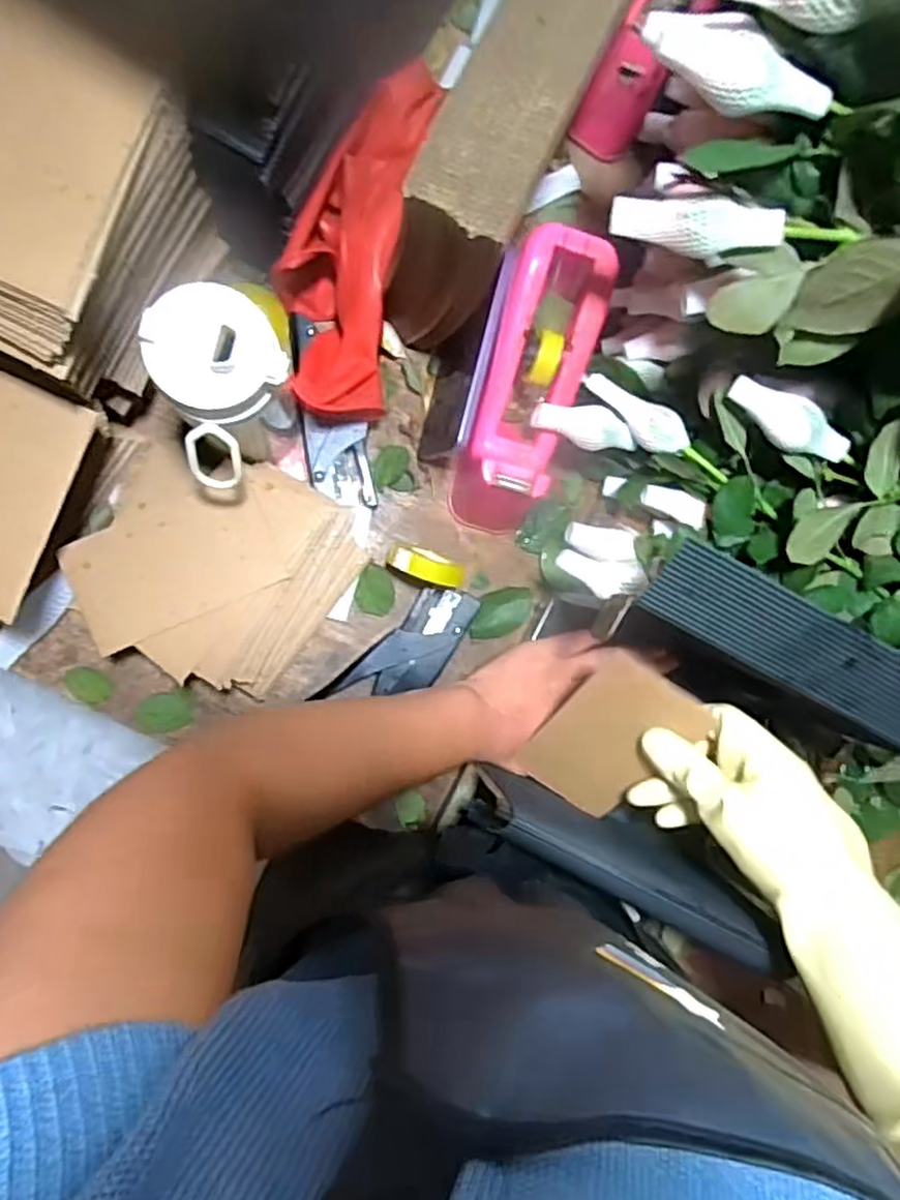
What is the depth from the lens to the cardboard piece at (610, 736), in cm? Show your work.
Edges: (668, 679), (564, 800)
Physical size parallel to the image plane ≈ 11.2 cm
Apparent size = √((668 − 564)² + (800 − 679)²) = 160 px
Focal length ≈ 720 px
Depth = focal length × physical size ÷ apparent size = 720 × 11.2 ÷ 160 = 50.4 cm
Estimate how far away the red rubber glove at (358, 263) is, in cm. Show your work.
Edges: (406, 65), (337, 420)
Physical size parallel to the image plane ≈ 26.7 cm
Apparent size = √((406 − 337)² + (420 − 65)²) = 362 px
Depth = focal length × physical size ÷ apparent size = 720 × 26.7 ÷ 362 = 53.1 cm
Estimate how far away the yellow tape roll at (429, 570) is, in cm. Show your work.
Edges: (387, 555), (462, 583)
Physical size parallel to the image plane ≈ 6.2 cm
Apparent size = √((462 − 387)² + (583 − 555)²) = 80 px
Depth = focal length × physical size ÷ apparent size = 720 × 6.2 ÷ 80 = 55.8 cm
